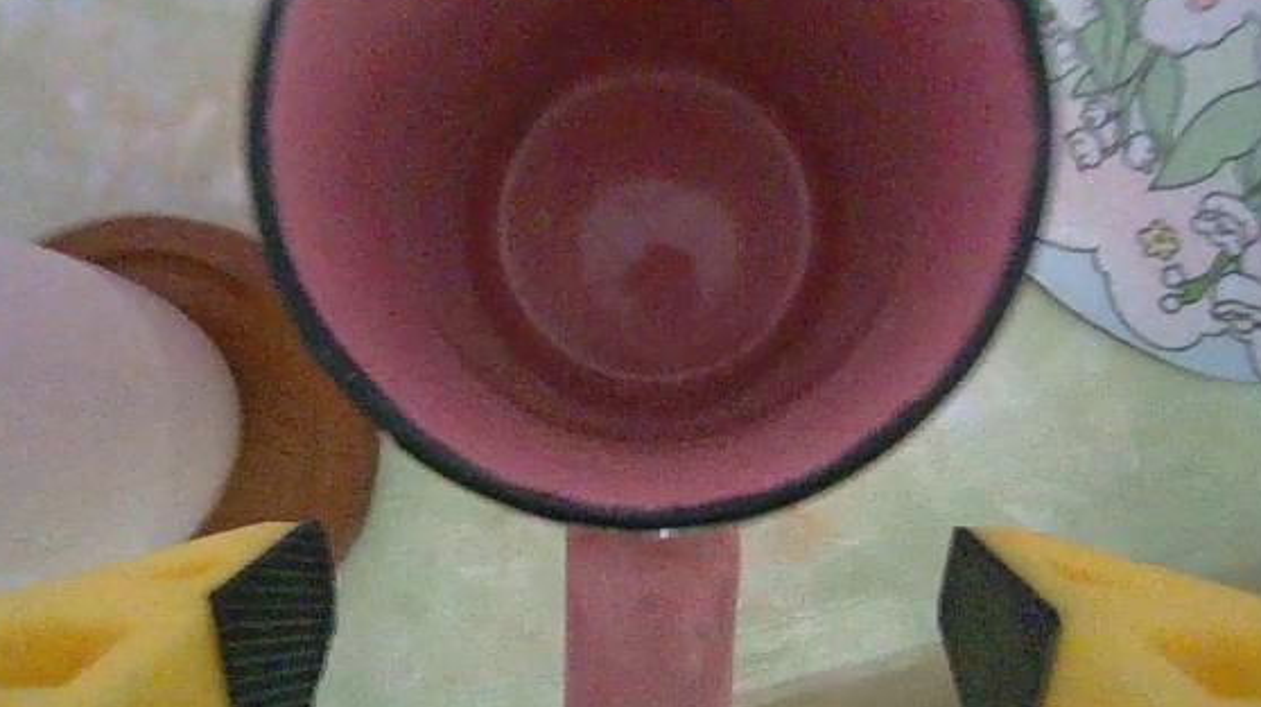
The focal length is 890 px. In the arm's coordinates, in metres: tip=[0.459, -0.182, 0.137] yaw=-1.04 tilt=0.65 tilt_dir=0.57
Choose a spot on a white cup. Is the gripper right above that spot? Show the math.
White cup: at (37, 419)
Spot straight below the gripper: (634, 513)
Gap right in the picture ≈ -0.084 m
Gap up in the picture ≈ 0.007 m
Picture right, in the arm's axes = (cos(yaw), sin(yaw)) = (cos(-1.04), sin(-1.04)) = (0.506, -0.862)
Picture up, in the arm's axes = (-sin(yaw), cos(yaw)) = (0.862, 0.506)
Move = gap right × picture right + gap up × picture up = -0.084 × (0.506, -0.862) + 0.007 × (0.862, 0.506) = (-0.036, 0.076) m
Goal = tip + move = (0.459, -0.182) + (-0.036, 0.076) = (0.423, -0.106) m
Length of the move = √((-0.036)² + 0.076²) = 0.084 m
Lined up (within 0.02 m)? 0.084 ≥ 0.02, so no
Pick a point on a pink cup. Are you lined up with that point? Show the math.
Pink cup: at (647, 125)
Spot straight below the gripper: (634, 513)
Gap right in the picture ≈ -0.002 m
Gap up in the picture ≈ 0.070 m
Picture right, in the arm's axes = (cos(yaw), sin(yaw)) = (cos(-1.04), sin(-1.04)) = (0.506, -0.862)
Picture up, in the arm's axes = (-sin(yaw), cos(yaw)) = (0.862, 0.506)
Move = gap right × picture right + gap up × picture up = -0.002 × (0.506, -0.862) + 0.070 × (0.862, 0.506) = (0.059, 0.037) m
Goal = tip + move = (0.459, -0.182) + (0.059, 0.037) = (0.518, -0.145) m
Length of the move = √(0.059² + 0.037²) = 0.070 m
Lined up (within 0.02 m)? 0.070 ≥ 0.02, so no
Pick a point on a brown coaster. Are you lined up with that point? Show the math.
Brown coaster: at (297, 396)
Spot straight below the gripper: (634, 513)
Gap right in the picture ≈ -0.082 m
Gap up in the picture ≈ 0.007 m
Picture right, in the arm's axes = (cos(yaw), sin(yaw)) = (cos(-1.04), sin(-1.04)) = (0.506, -0.862)
Picture up, in the arm's axes = (-sin(yaw), cos(yaw)) = (0.862, 0.506)
Move = gap right × picture right + gap up × picture up = -0.082 × (0.506, -0.862) + 0.007 × (0.862, 0.506) = (-0.035, 0.074) m
Goal = tip + move = (0.459, -0.182) + (-0.035, 0.074) = (0.424, -0.108) m
Length of the move = √((-0.035)² + 0.074²) = 0.082 m
Lined up (within 0.02 m)? 0.082 ≥ 0.02, so no
